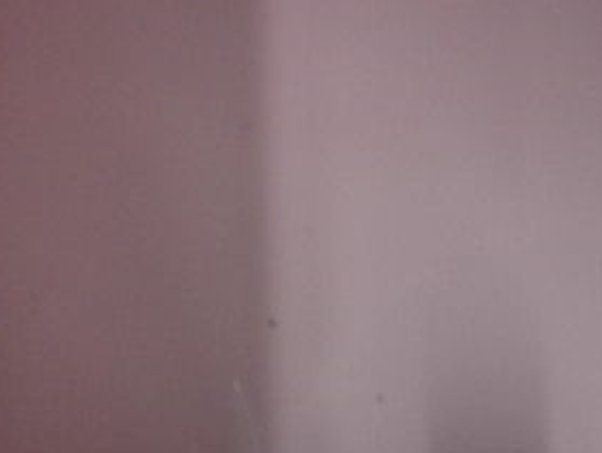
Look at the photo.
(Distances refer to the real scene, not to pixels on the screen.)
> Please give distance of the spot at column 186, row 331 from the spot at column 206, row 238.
Approximately 15 millimetres
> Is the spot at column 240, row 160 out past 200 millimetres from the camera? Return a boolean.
False
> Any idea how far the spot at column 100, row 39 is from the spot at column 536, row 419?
Approximately 88 millimetres
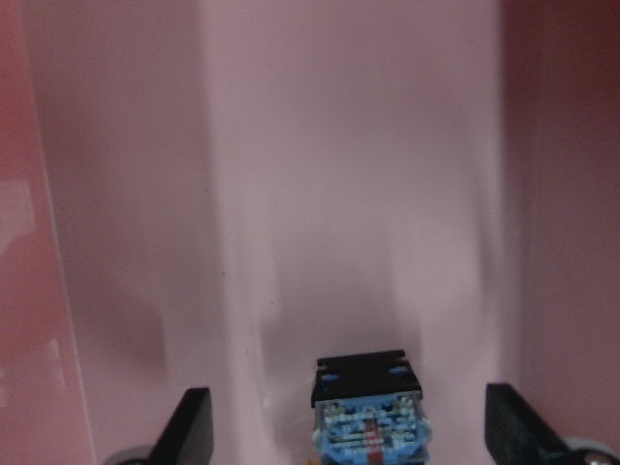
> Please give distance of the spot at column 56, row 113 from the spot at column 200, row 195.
Approximately 54 millimetres
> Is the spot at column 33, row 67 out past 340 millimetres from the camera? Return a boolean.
False
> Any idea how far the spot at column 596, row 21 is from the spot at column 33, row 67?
Approximately 182 millimetres
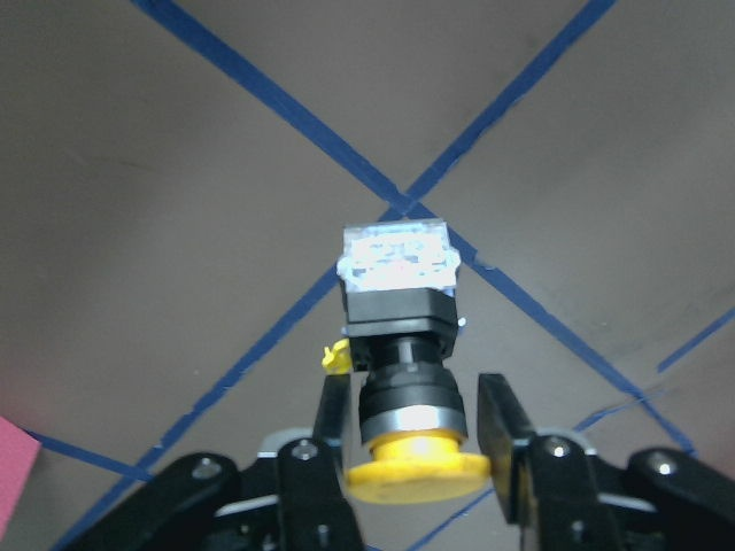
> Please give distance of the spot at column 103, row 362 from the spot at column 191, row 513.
Approximately 218 millimetres
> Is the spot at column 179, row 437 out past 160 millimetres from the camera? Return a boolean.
True
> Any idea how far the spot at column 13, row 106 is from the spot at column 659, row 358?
Approximately 396 millimetres
